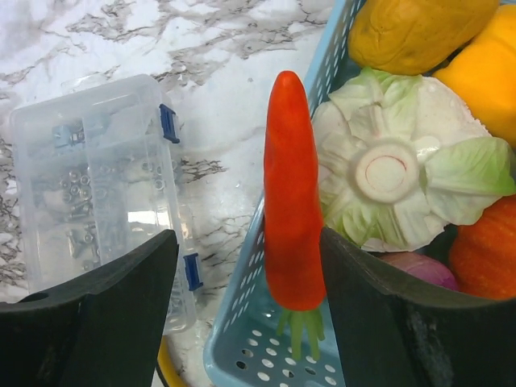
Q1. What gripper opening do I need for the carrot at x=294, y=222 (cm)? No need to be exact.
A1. 3 centimetres

